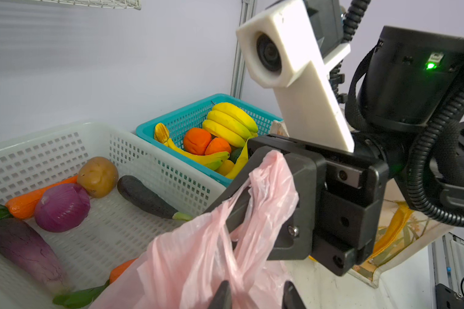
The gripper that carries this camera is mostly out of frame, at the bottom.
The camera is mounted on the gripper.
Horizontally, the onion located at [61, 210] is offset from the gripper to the left.
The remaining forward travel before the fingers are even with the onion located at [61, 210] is 202 mm.
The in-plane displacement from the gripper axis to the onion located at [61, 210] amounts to 297 mm left and 95 mm down.
